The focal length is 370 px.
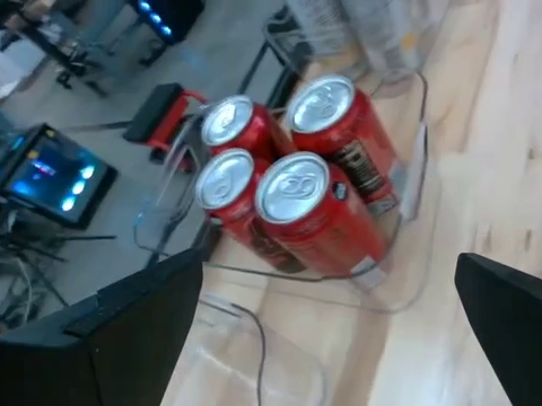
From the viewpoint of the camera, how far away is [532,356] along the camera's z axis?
0.073 m

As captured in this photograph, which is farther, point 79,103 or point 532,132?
point 79,103

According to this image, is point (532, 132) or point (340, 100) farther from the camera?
point (532, 132)

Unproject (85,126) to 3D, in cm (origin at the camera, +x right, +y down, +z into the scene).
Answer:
(-172.3, -71.1, 353.5)

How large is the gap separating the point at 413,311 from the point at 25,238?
2728 mm

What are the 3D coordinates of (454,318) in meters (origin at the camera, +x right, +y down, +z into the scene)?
(0.136, 0.086, 0.259)

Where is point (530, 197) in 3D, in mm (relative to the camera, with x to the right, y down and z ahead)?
(204, -4, 271)

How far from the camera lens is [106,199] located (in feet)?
8.432

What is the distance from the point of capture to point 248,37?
2661mm

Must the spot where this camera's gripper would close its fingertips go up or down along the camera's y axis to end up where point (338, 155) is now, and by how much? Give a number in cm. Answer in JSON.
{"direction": "up", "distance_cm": 5.5}

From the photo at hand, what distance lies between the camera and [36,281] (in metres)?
2.501

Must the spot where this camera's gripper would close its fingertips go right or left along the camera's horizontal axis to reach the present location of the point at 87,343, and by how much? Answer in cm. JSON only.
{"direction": "left", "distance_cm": 4.8}

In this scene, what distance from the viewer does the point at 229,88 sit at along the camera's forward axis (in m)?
2.431

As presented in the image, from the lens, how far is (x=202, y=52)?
297.1 centimetres

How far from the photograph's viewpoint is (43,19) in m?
3.005

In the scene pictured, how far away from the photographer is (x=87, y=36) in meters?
3.194

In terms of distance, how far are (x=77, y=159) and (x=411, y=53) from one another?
8.589ft

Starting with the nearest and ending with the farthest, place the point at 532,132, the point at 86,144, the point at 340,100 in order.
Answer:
the point at 340,100 < the point at 532,132 < the point at 86,144

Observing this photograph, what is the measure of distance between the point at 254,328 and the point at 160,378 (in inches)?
10.99

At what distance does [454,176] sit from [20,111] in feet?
16.870

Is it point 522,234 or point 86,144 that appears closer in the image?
point 522,234

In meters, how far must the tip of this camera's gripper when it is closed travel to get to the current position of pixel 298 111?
0.188

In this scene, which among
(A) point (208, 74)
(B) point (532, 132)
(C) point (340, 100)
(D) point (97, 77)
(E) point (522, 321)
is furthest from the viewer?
(D) point (97, 77)

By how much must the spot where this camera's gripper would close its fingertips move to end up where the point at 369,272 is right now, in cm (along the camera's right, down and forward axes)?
(5.8, 3.3, 16.8)

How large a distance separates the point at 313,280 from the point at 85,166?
2.623 metres

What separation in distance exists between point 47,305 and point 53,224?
0.623 meters

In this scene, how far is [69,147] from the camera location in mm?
2522
